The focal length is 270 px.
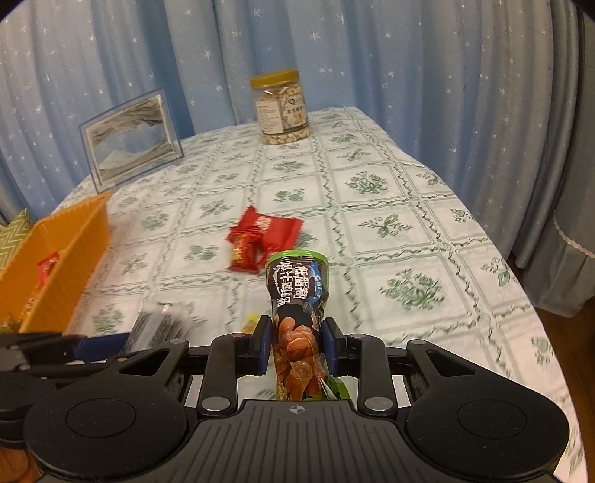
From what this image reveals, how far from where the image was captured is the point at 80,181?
0.776 metres

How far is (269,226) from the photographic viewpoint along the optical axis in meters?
0.267

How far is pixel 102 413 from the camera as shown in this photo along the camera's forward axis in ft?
0.144

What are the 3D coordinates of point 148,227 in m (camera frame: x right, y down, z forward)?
(-0.211, -0.043, 0.354)

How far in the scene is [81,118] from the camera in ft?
2.040

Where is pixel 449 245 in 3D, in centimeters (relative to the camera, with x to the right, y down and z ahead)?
(14.7, -1.2, 24.0)

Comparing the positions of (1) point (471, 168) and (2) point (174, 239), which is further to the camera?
(1) point (471, 168)

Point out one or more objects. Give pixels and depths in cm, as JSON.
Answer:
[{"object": "floral tablecloth", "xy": [391, 230], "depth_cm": 26.9}]

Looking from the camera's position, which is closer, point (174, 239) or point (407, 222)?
point (407, 222)

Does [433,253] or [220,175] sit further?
[220,175]

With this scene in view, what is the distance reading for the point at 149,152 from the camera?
497mm

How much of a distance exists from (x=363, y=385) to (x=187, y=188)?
424mm

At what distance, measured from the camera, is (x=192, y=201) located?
379mm

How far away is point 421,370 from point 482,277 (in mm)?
186

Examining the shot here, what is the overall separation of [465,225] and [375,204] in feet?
0.345

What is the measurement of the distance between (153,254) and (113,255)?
3.08 inches

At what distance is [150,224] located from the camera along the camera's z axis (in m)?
0.357

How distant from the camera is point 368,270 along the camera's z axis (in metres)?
0.236
